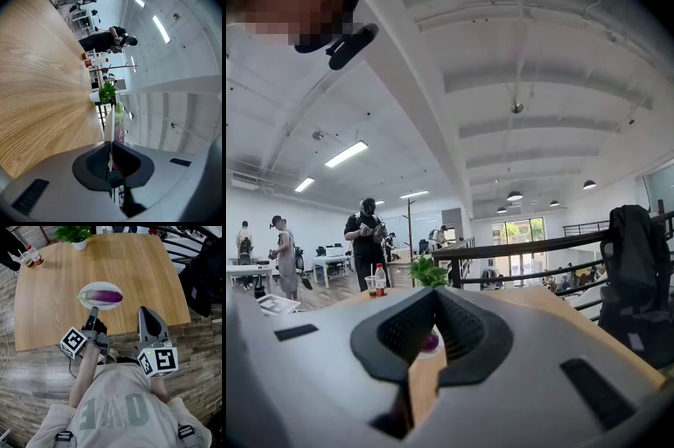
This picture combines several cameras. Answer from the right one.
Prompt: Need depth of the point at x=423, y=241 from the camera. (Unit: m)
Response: roughly 5.388 m

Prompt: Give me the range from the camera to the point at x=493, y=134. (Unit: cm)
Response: roughly 291.8 cm

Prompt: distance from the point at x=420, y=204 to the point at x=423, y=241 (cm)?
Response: roughly 161.7 cm

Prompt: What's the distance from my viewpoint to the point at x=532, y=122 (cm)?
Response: roughly 248.6 cm

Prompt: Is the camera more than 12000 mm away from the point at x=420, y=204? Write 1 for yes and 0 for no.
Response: 0

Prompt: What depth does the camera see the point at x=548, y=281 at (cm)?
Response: roughly 450.0 cm

